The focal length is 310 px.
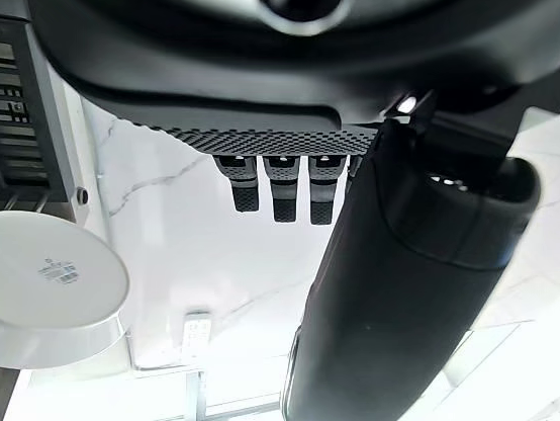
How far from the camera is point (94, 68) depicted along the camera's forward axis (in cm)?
5.9

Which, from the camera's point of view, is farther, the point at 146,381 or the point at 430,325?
the point at 146,381

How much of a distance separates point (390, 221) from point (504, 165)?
24mm

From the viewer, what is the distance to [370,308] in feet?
0.231

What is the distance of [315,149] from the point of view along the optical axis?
0.104m

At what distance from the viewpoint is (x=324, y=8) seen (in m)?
0.049

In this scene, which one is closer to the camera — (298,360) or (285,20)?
(285,20)

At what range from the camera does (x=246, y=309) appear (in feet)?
2.696

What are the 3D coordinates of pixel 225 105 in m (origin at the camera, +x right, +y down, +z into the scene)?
(-0.011, -0.022, 0.065)

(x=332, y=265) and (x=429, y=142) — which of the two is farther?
(x=332, y=265)

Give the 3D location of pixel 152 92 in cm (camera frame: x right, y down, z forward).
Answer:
(-2.5, -2.3, 6.3)

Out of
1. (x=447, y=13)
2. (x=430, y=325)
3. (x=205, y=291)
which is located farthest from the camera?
(x=205, y=291)

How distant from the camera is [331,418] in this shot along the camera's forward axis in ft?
0.285

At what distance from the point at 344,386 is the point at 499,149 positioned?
6.9 cm

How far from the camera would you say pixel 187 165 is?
1.852 feet

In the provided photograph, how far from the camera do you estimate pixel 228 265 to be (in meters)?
0.712

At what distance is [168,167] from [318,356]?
538 mm

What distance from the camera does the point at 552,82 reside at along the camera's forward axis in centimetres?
5.4

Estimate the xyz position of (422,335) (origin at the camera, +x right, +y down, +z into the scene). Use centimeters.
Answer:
(3.4, 3.0, 7.0)

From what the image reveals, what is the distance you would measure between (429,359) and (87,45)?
9.6 cm

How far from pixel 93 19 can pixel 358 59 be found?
0.140 feet

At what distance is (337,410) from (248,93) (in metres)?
0.085

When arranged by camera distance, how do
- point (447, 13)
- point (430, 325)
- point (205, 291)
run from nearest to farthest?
point (447, 13), point (430, 325), point (205, 291)
